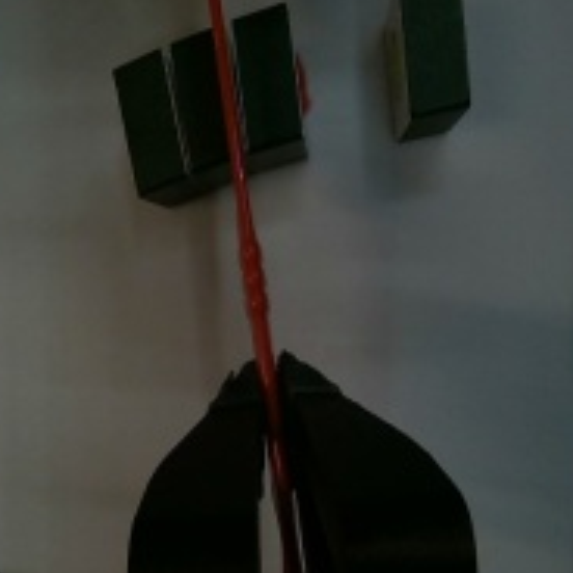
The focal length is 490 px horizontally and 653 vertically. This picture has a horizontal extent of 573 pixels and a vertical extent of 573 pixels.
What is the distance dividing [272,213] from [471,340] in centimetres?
9.3

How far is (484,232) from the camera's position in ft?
0.672

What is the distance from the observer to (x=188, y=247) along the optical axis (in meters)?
0.216

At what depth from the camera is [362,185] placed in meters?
0.209

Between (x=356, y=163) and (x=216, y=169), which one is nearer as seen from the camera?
(x=216, y=169)

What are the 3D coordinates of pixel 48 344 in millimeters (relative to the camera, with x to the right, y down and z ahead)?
(-114, 20, 224)

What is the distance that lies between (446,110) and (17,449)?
0.221 meters

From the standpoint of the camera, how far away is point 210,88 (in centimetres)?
17.5

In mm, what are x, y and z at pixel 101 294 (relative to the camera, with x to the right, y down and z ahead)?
(-86, 3, 221)

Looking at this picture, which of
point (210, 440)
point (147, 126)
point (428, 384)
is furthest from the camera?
point (428, 384)

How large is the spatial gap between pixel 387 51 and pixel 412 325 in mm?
84

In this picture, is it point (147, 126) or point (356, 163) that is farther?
point (356, 163)

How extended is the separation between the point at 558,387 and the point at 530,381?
0.036 ft

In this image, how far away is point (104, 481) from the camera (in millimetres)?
223

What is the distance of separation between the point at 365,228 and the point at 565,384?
0.308ft

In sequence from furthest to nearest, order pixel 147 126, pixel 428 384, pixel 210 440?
pixel 428 384 > pixel 147 126 > pixel 210 440

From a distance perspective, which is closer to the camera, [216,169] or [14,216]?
[216,169]

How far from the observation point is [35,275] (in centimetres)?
22.4

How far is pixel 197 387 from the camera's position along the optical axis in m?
0.218

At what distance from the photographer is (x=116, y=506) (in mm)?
223

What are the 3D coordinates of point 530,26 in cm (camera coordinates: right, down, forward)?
(9.6, -7.6, 20.1)

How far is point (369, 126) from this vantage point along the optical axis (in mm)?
208

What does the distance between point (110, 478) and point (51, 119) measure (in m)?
0.128
